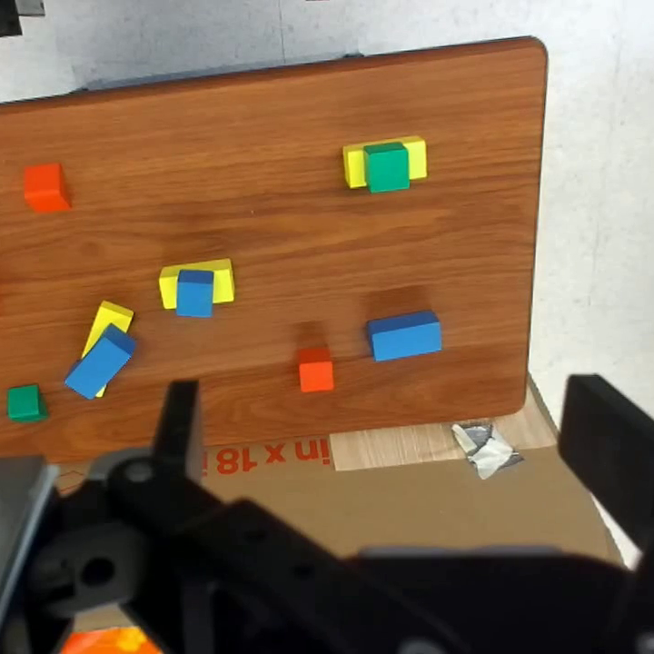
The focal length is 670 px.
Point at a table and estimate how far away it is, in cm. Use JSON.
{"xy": [272, 199], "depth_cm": 55.5}
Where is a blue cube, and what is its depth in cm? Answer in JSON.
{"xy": [194, 294], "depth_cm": 52.0}
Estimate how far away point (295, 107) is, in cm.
52.4
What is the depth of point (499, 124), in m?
0.527
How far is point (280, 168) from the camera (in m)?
0.544
